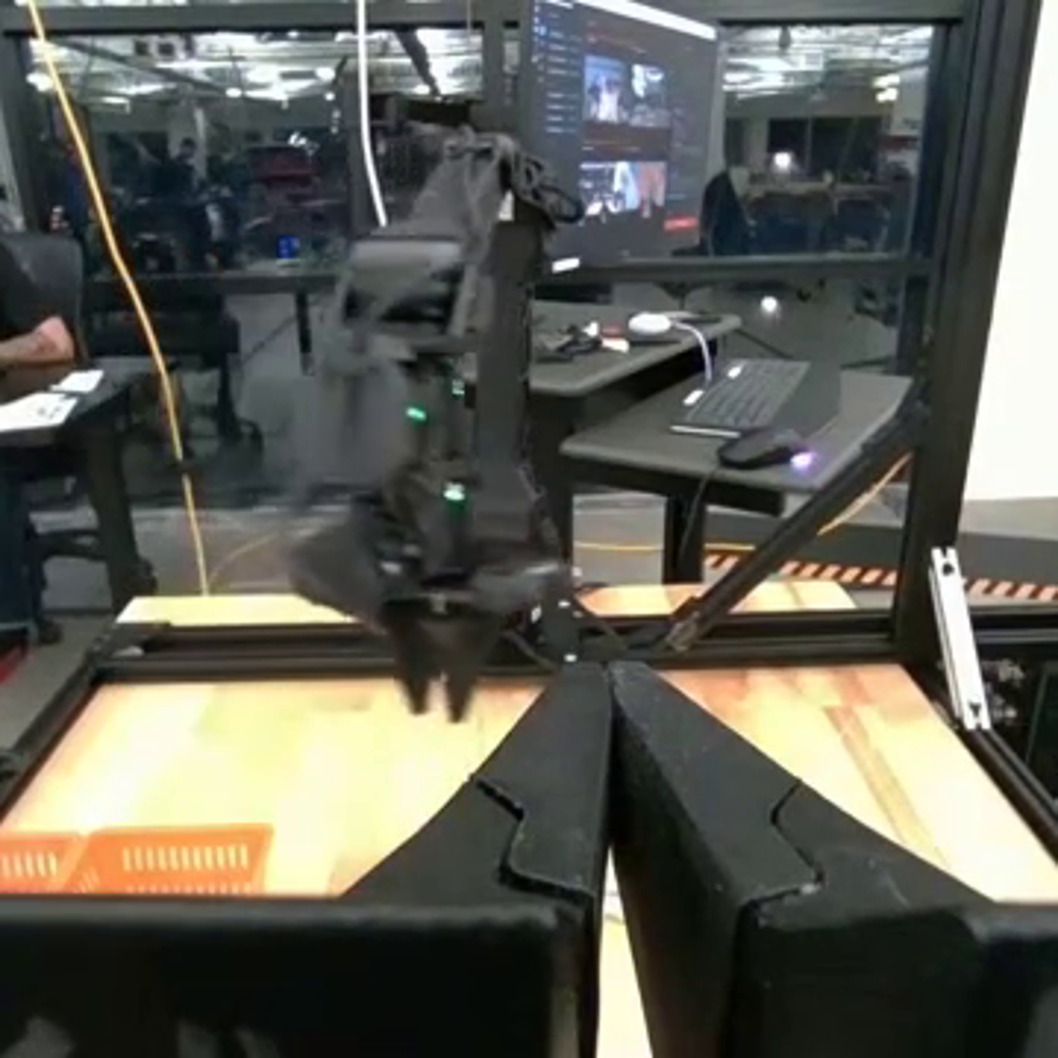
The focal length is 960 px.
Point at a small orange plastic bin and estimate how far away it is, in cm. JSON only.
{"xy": [195, 862], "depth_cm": 56.2}
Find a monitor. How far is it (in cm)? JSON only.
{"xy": [618, 83], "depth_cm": 129.3}
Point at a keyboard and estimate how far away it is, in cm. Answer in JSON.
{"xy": [730, 409], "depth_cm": 126.4}
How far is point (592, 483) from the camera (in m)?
1.20
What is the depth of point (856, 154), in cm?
335.5
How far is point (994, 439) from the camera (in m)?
3.22
